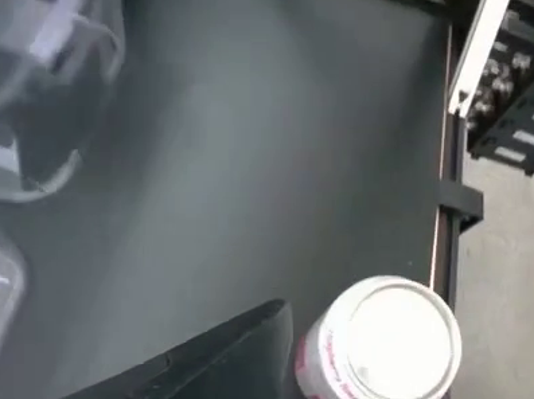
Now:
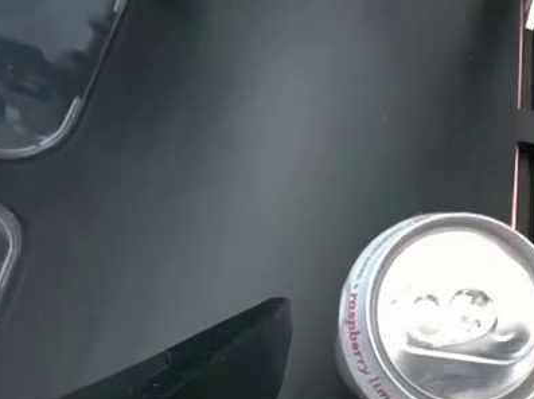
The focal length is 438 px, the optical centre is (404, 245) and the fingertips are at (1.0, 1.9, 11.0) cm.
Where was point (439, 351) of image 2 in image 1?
[386, 365]
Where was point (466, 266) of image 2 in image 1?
[403, 315]
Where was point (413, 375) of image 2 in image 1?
[369, 381]
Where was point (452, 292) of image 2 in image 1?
[395, 335]
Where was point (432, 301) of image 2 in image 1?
[382, 336]
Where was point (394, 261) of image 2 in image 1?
[359, 309]
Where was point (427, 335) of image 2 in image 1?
[379, 356]
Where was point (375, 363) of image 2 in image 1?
[346, 374]
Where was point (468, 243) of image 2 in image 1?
[406, 300]
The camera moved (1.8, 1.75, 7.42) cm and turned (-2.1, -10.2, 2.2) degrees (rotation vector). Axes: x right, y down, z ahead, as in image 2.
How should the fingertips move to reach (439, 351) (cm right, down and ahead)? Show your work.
Same point in image 1: (386, 365)
Lens distortion: small
Without the rotation = (386, 365) rotated by (2.1, 10.2, -2.2) degrees = (468, 348)
Shift in x = 468 - 439 = 29 px
Pixels from centre = 468 - 404 = 64 px
Depth = (focal length * move right - pixels from centre * move ahead) / shift = (438 * 1.8 - 64 * 7.42) / 29 = (788.4 - 474.88) / 29 = 313.52 / 29 = 10.8 cm
Right of the camera = (x - centre x) * depth / focal length = (439 - 404) * 10.8 / 438 = 0.9 cm
Down from the camera = (y - centre y) * depth / focal length = (351 - 245) * 10.8 / 438 = 2.6 cm
Offset = (right, down, depth) - fingertips = (0.9, 2.6, 10.8) - (1.0, 1.9, 11.0) = (-0.1, 0.7, -0.2) cm
Would closing now pinch that exact spot? yes
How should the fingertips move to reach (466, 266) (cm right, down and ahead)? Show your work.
Same point in image 1: (403, 315)
Lens distortion: small
Without the rotation = (403, 315) rotated by (2.1, 10.2, -2.2) degrees = (484, 298)
Shift in y = 298 - 266 = 32 px
Pixels from centre = 298 - 245 = 53 px
Depth = (focal length * move down - pixels from centre * move ahead) / shift = (438 * 1.75 - 53 * 7.42) / 32 = (766.5 - 393.26) / 32 = 373.24 / 32 = 11.7 cm
Right of the camera = (x - centre x) * depth / focal length = (466 - 404) * 11.7 / 438 = 1.7 cm
Down from the camera = (y - centre y) * depth / focal length = (266 - 245) * 11.7 / 438 = 0.6 cm
Offset = (right, down, depth) - fingertips = (1.7, 0.6, 11.7) - (1.0, 1.9, 11.0) = (0.7, -1.3, 0.7) cm
Would closing now pinch that exact spot? maybe
